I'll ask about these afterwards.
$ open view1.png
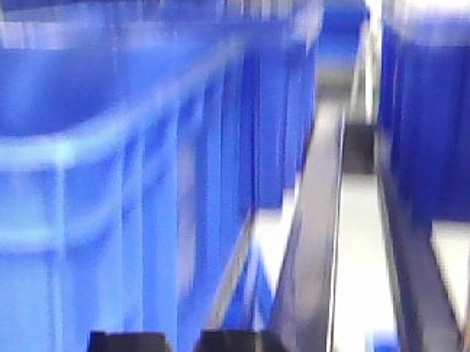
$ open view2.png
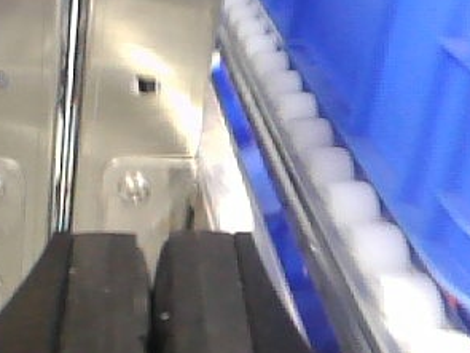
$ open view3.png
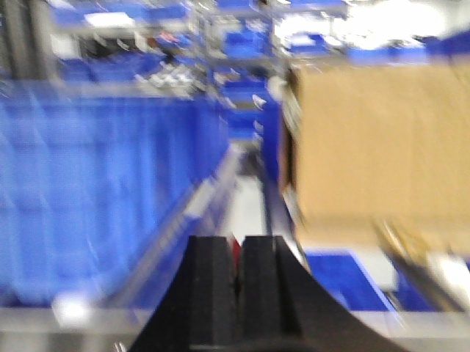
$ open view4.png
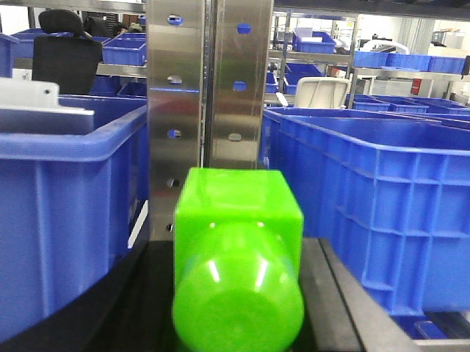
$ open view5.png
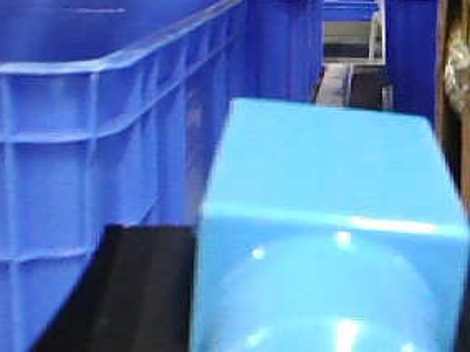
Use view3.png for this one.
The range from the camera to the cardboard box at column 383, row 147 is 353 mm.
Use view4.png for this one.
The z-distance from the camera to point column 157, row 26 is 296 mm.
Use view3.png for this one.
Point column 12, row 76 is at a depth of 903 mm.
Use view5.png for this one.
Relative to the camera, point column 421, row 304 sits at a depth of 91 mm.
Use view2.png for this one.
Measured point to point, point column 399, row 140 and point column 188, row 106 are 110 mm apart.
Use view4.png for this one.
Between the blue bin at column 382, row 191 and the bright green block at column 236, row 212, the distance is 275 mm.
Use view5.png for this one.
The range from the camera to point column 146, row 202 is 404 mm.
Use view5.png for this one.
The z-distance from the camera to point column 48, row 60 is 753 mm.
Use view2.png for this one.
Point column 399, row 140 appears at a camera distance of 364 mm.
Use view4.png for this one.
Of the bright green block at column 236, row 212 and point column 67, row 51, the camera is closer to the bright green block at column 236, row 212.
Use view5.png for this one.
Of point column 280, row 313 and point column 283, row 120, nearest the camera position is point column 280, row 313.
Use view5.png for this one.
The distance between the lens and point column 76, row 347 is 92 mm.
